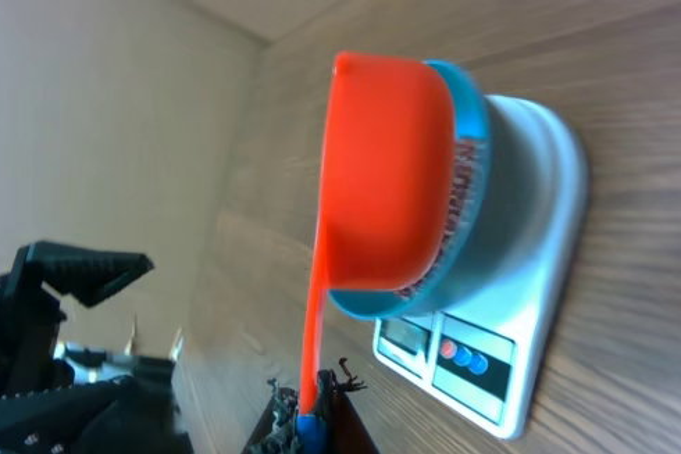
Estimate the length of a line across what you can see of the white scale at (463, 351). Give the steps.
Actual span ~ 19.9 cm
Opposite edges: (438, 398), (569, 130)
Span in the image = sqrt((569 - 438)**2 + (398 - 130)**2) = 298 px
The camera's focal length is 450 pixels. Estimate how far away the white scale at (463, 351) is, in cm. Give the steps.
Distance from the camera = focal length * actual span / span in the image = 450 * 19.9 / 298 = 30.1 cm
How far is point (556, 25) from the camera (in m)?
0.330
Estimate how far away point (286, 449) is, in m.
0.066
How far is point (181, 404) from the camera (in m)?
0.919
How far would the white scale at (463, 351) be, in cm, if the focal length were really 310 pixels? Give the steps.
Distance from the camera = focal length * actual span / span in the image = 310 * 19.9 / 298 = 20.7 cm
